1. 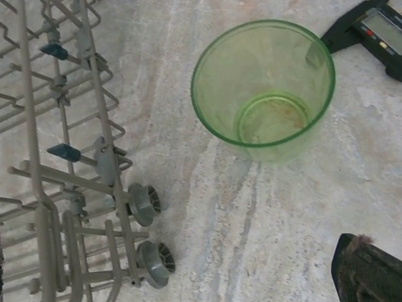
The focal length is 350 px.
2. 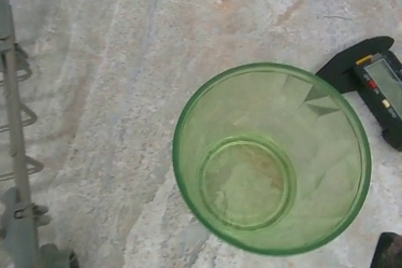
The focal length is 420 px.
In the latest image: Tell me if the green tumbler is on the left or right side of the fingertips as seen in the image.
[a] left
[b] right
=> [b]
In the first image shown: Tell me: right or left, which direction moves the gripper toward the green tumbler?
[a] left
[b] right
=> [b]
